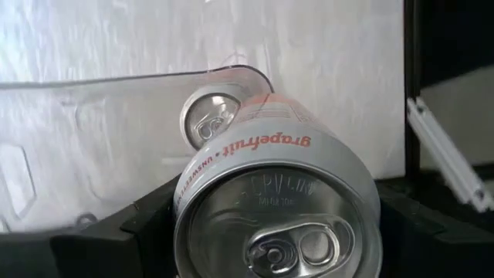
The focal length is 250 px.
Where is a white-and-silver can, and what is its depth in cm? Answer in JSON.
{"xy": [276, 208], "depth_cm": 7.2}
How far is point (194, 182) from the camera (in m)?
0.073
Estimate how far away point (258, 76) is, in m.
0.325
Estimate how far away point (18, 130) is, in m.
0.317
